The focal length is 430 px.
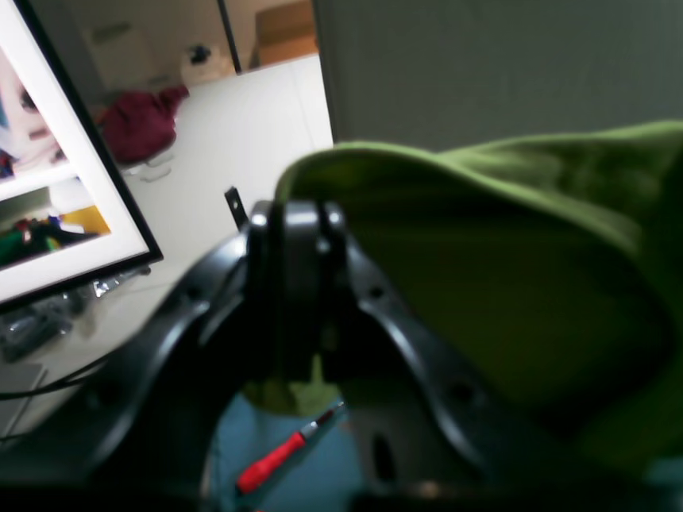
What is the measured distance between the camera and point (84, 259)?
15.23 inches

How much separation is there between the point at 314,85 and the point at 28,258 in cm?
77.8

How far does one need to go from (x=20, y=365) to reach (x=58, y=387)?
86mm

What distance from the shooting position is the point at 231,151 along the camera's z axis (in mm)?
859

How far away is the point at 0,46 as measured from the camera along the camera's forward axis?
304mm

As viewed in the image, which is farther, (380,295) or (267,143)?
(267,143)

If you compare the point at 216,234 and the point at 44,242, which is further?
the point at 216,234

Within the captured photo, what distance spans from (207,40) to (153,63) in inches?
7.00

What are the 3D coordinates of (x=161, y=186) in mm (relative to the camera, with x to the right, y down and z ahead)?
(-352, -137, 812)

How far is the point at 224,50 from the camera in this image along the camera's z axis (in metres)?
1.26

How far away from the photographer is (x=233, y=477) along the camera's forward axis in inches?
16.58

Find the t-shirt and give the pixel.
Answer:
(532, 287)

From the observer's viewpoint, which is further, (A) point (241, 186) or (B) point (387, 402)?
(A) point (241, 186)

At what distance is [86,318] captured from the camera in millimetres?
588

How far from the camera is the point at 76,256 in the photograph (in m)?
0.38

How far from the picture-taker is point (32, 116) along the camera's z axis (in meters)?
0.33

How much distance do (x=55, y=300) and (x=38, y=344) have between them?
0.215 feet

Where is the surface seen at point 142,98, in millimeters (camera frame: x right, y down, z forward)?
(-439, -347, 911)
